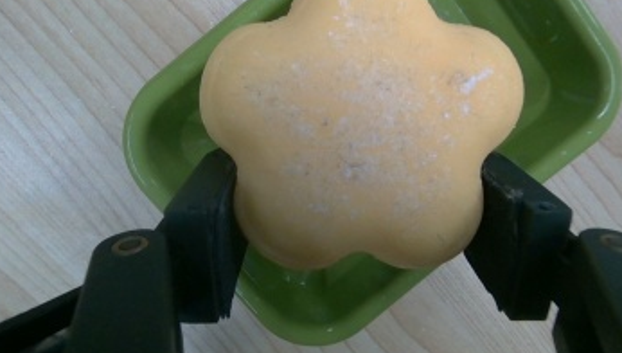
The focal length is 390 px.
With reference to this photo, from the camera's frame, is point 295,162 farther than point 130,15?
No

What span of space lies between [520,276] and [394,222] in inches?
0.98

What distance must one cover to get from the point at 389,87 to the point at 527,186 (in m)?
0.034

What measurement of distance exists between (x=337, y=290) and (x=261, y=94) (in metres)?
0.077

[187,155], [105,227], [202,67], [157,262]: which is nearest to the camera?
[157,262]

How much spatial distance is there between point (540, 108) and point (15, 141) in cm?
17.7

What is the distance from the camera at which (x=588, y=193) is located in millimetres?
147

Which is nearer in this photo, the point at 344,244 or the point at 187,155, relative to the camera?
the point at 344,244

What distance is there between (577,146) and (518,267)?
55 mm

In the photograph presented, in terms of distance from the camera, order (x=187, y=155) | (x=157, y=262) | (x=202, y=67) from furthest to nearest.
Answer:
(x=187, y=155) → (x=202, y=67) → (x=157, y=262)

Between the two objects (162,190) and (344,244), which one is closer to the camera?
(344,244)

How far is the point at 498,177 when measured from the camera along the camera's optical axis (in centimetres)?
7.8

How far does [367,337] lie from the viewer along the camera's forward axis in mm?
154

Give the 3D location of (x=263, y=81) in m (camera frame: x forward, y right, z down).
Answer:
(0.069, -0.008, -0.017)

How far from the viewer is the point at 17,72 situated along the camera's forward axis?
0.449 ft

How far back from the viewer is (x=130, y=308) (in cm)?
5.5

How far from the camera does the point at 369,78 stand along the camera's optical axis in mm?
68

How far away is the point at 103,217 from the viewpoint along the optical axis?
0.477ft

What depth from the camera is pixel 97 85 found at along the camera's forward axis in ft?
0.450

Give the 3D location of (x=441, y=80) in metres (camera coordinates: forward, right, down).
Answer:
(0.069, 0.024, -0.017)

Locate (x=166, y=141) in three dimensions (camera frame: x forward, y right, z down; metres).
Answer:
(0.115, -0.042, -0.010)

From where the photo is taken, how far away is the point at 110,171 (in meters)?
0.142

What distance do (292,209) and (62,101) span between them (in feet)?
0.358
